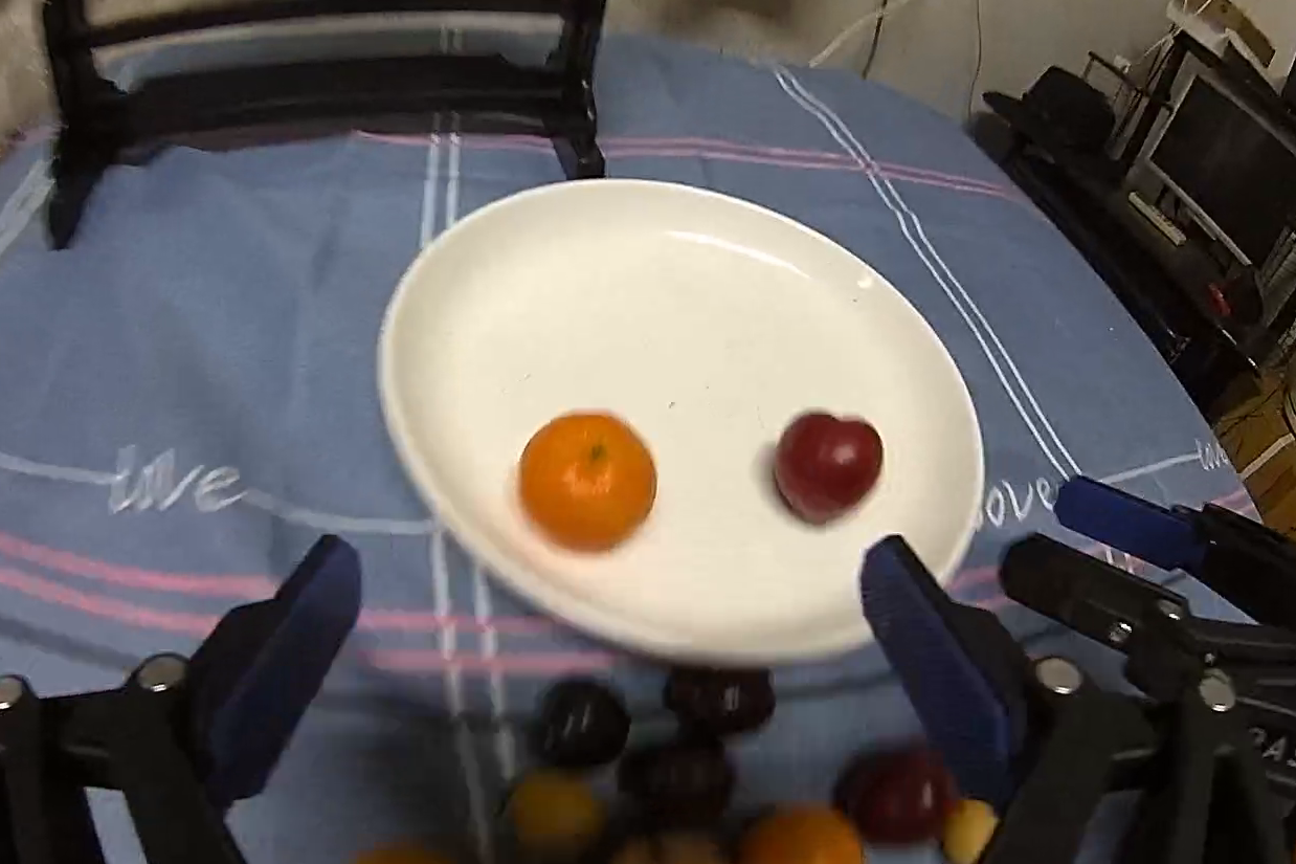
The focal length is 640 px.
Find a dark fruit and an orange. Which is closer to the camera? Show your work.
Dark fruit: pixel (582, 727), depth ≈ 16.0 cm
Orange: pixel (587, 471), depth ≈ 19.5 cm
Depths: 16.0 < 19.5
Closer: dark fruit
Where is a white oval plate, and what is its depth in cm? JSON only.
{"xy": [698, 315], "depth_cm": 31.0}
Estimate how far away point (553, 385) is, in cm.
26.6
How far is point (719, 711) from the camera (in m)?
0.169
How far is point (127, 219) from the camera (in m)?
0.298
